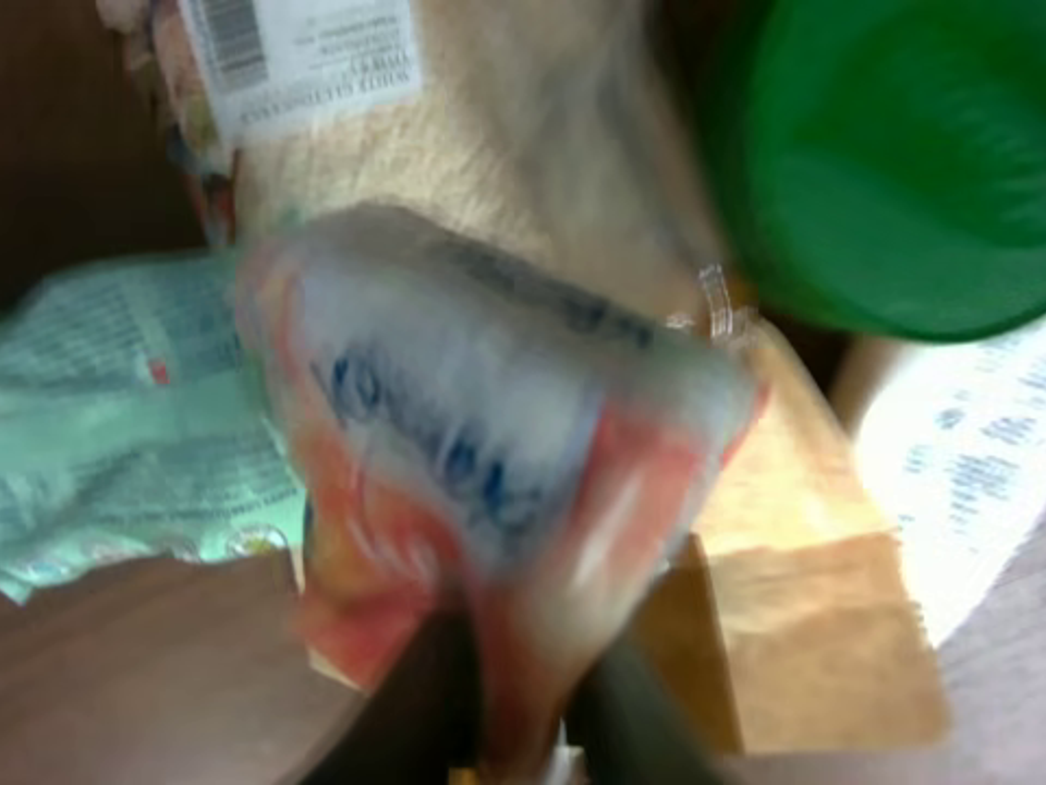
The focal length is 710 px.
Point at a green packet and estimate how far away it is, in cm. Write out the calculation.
Position in the image: (90, 443)
Edge pixels: (34, 292), (85, 569)
Span in pixels = √((85 − 34)² + (569 − 292)²) = 282 px
Physical span ≈ 6.3 cm
Depth = focal length × physical span ÷ span in pixels = 710 × 6.3 ÷ 282 = 15.9 cm
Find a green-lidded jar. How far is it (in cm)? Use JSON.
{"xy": [946, 134], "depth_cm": 9.8}
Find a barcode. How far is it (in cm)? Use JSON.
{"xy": [232, 53], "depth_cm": 14.7}
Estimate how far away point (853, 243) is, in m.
0.103
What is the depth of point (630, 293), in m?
0.137
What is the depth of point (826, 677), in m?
0.164
